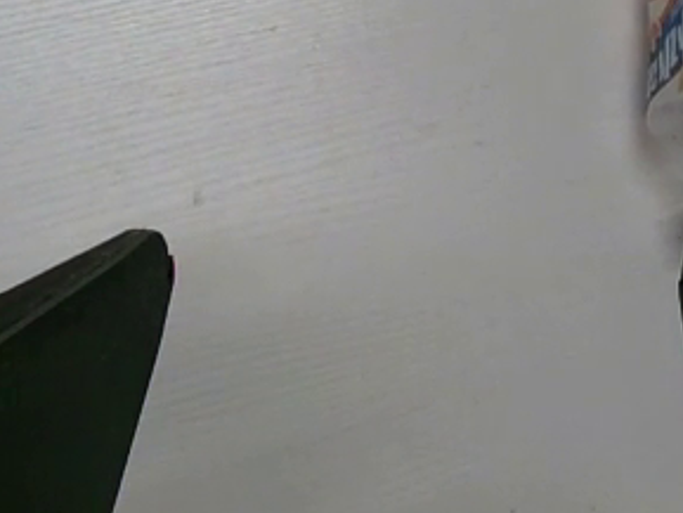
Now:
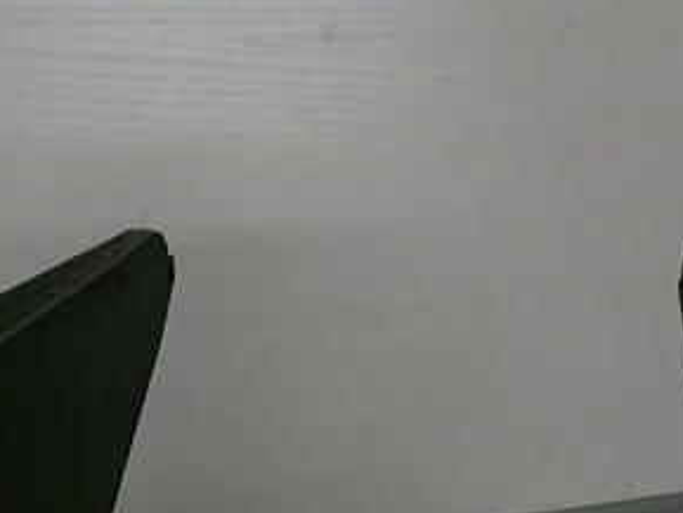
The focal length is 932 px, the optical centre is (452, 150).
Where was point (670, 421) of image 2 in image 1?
[625, 477]
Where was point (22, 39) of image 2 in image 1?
out of view
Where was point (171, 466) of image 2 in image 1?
out of view
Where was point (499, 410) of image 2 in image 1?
[451, 510]
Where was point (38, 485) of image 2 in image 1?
on the gripper
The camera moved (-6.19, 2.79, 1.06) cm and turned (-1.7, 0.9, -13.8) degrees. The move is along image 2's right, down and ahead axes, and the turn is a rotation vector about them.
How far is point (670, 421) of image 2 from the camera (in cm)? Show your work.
Same point in image 1: (625, 477)
Lens distortion: small
With the camera's turn undone = (625, 477) rotated by (1.7, -0.9, 13.8) degrees = (530, 475)
Disparity in x = 530 - 670 = -140 px
Pixels from centre = 530 - 452 = 78 px
Depth = (focal length × move right - pixels from centre × move ahead) / disparity = (932 × (-6.19) - 78 × 1.06) / (-140) = (-5769.08 - 82.68) / (-140) = -5851.76 / (-140) = 41.8 cm
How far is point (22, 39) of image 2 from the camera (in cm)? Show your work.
Same point in image 1: out of view, so can't triangulate
Estimated depth ≈ 33.0 cm
